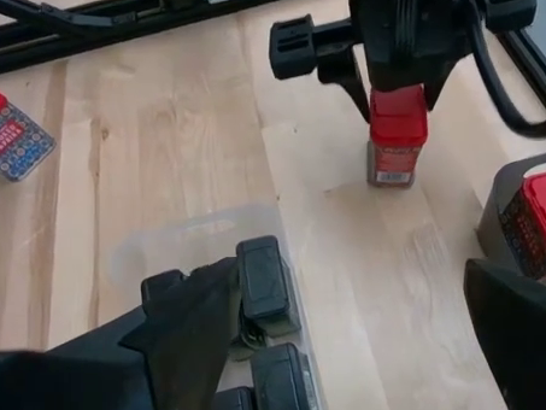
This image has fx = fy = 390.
[request] Please give distance of the point at (328, 341) from the point at (94, 111).
A. 10.4cm B. 76.8cm C. 39.5cm D. 20.3cm
[reply] C
[request] What distance separates the point at (45, 280) from the point at (57, 180)?
A. 11.8cm B. 5.8cm
[reply] A
[request] At what distance from the camera does the point at (57, 180) appear?
A. 25.0cm B. 87.4cm C. 46.7cm D. 163.4cm
[reply] C
[request] Is the point at (368, 31) farther from the camera than the point at (105, 175), or is it the other way around?
A. the point at (105, 175) B. the point at (368, 31)
[reply] A
[request] What is the distance between the camera and the point at (328, 341)?
A. 32.7cm B. 53.6cm
[reply] A
